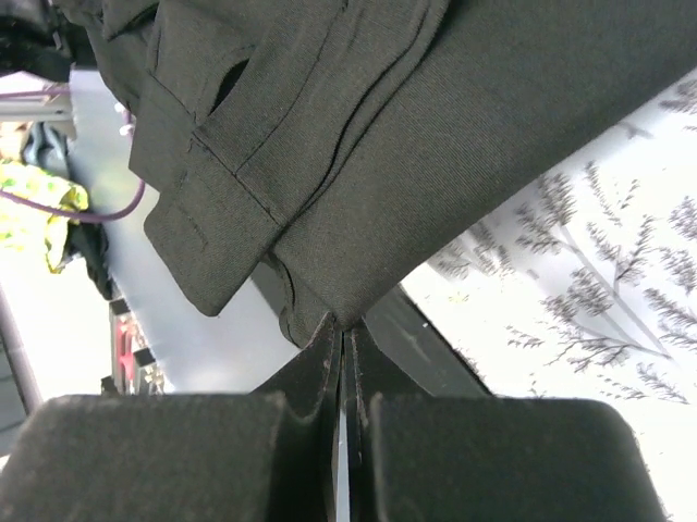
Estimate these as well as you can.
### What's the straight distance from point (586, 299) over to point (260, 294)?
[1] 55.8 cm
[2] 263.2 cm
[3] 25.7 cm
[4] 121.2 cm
3

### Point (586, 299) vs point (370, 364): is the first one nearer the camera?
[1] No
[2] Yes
1

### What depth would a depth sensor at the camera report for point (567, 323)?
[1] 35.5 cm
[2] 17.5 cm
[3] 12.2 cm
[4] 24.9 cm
2

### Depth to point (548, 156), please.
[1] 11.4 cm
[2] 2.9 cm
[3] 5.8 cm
1

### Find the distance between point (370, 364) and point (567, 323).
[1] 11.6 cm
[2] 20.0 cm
1

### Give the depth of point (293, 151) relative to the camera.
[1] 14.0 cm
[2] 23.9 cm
1

